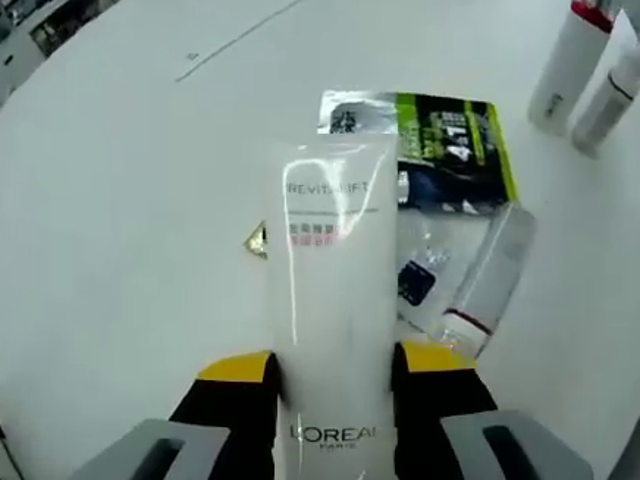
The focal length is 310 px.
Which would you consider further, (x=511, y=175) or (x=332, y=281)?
(x=511, y=175)

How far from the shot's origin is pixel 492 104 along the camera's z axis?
238mm

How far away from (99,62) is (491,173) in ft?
1.94

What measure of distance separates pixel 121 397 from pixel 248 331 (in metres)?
0.12

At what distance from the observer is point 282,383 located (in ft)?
0.34

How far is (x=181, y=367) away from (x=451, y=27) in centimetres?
44.8

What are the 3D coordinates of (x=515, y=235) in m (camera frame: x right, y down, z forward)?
(0.121, 0.001, 0.165)

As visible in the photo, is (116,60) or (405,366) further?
(116,60)

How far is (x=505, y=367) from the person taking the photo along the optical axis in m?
0.16

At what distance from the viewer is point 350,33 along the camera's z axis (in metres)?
0.30

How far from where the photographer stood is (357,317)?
0.11m

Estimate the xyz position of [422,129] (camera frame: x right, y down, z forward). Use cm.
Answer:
(8.3, -8.7, 23.0)

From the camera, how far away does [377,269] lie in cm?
10.9

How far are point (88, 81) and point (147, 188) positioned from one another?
1.024 feet

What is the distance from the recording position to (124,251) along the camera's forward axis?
0.22 metres

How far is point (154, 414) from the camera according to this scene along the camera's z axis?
168mm

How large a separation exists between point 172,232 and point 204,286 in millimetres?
54

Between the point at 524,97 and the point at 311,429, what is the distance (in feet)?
1.08

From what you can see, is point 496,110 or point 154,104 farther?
point 154,104

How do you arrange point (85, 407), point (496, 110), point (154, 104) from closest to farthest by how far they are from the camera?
point (85, 407), point (496, 110), point (154, 104)

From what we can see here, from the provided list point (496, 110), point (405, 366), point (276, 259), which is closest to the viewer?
point (405, 366)

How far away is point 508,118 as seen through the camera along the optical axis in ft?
0.76

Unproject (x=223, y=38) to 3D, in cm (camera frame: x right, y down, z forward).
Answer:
(-12.5, -25.5, 32.4)
